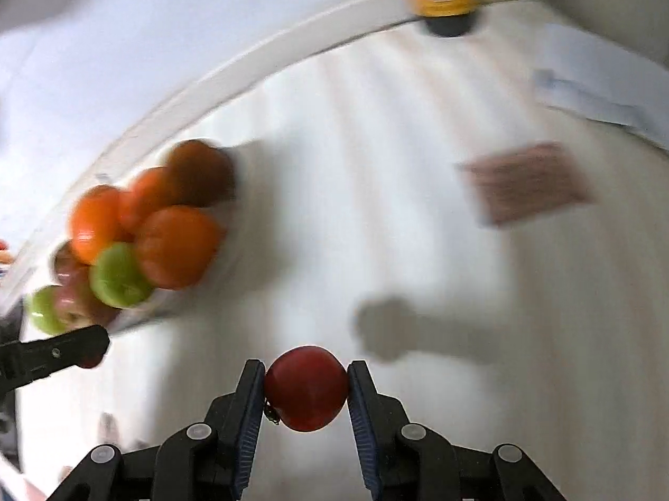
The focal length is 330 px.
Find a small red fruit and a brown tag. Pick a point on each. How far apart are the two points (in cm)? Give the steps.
Small red fruit: pixel (305, 384), depth ≈ 10.8 cm
Brown tag: pixel (531, 181), depth ≈ 15.5 cm
Offset in the image plane ≈ 16.8 cm
Depth offset = 15.5 - 10.8 = 4.7 cm
Distance = sqrt(offset in the image plane^2 + depth offset^2) = sqrt(16.8^2 + 4.7^2) = 17.4 cm
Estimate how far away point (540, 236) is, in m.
0.15
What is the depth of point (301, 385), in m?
0.11
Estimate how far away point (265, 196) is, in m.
0.25
